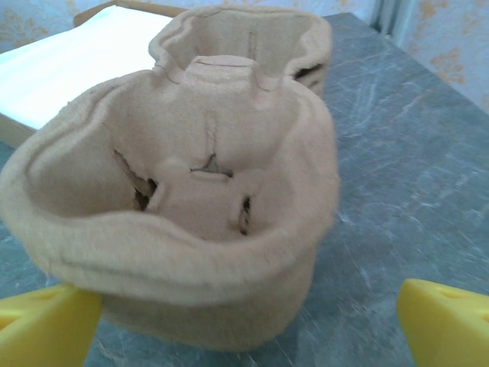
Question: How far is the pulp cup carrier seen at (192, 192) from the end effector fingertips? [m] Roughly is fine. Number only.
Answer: 0.06

